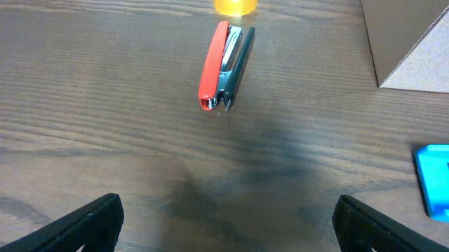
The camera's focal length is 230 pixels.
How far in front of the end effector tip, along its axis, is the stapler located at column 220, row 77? 0.132 meters
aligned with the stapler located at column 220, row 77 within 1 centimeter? No
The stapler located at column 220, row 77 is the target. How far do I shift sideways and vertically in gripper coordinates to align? Left: 0.005 meters and up: 0.022 meters
